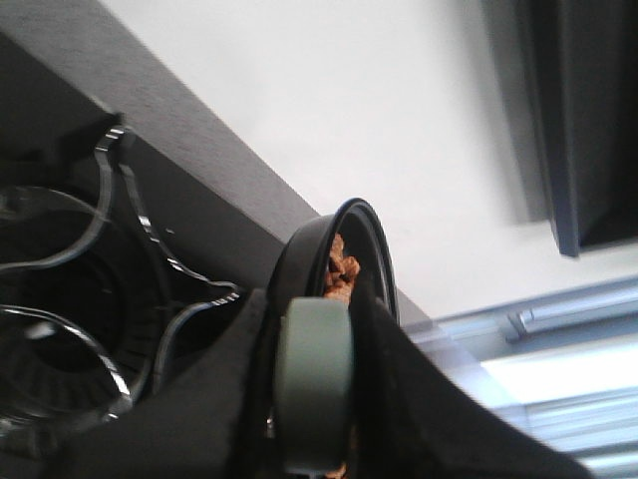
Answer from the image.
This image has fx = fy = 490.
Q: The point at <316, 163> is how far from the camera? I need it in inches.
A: 24 inches
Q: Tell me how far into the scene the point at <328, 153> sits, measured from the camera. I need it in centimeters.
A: 61 centimeters
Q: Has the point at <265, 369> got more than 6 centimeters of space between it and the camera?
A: Yep
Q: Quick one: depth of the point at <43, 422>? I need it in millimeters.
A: 242 millimeters
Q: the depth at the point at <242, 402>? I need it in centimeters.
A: 7 centimeters
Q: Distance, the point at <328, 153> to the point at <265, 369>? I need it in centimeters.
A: 52 centimeters
